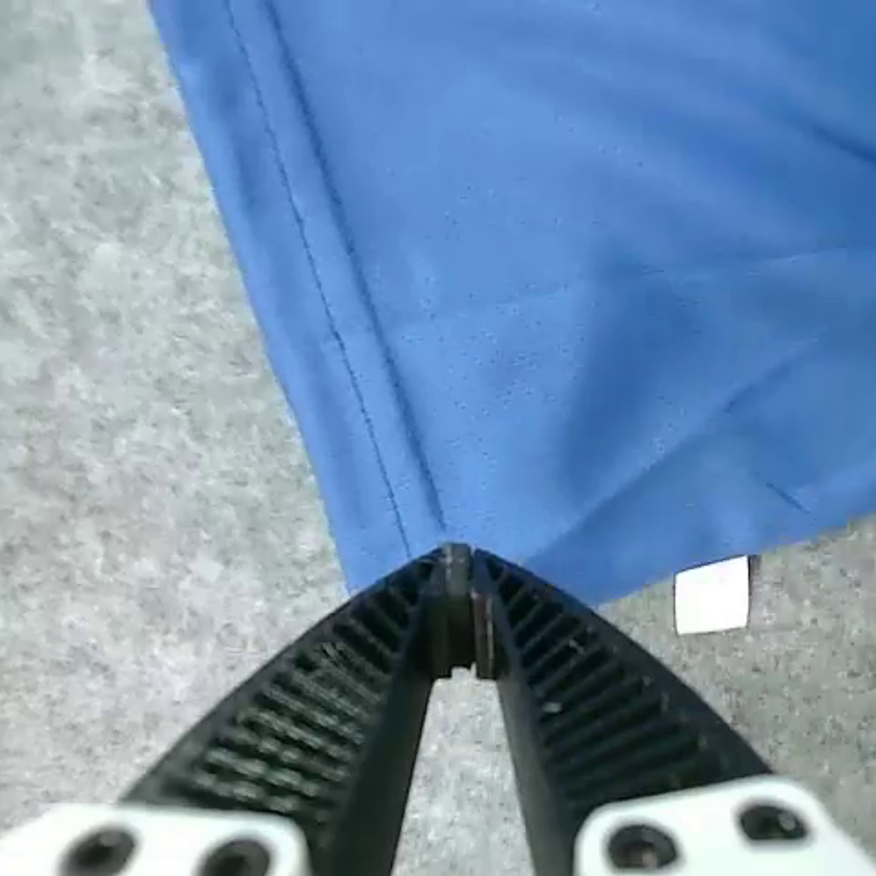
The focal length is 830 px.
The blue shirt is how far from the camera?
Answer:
15.2 cm
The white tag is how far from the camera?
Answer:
16.4 cm
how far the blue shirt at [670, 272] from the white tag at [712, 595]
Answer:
6.4 cm
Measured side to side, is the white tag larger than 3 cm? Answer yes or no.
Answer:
no
